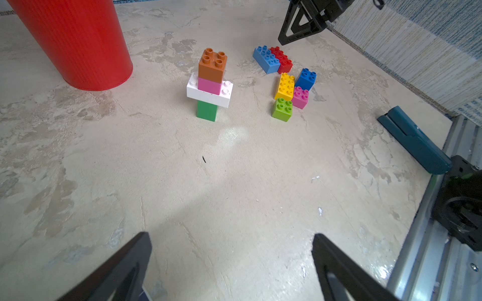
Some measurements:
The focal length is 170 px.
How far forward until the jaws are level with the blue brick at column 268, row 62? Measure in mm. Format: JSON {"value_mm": 353}
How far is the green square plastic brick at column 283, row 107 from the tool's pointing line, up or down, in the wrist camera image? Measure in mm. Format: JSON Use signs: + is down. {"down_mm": -6}
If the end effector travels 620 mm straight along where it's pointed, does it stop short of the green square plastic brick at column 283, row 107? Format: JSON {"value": false}
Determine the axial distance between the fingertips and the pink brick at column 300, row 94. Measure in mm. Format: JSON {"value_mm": 288}
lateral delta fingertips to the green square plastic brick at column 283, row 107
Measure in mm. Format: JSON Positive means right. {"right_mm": 93}
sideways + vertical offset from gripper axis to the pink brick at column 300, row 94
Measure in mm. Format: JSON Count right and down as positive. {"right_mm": 134, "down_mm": -21}
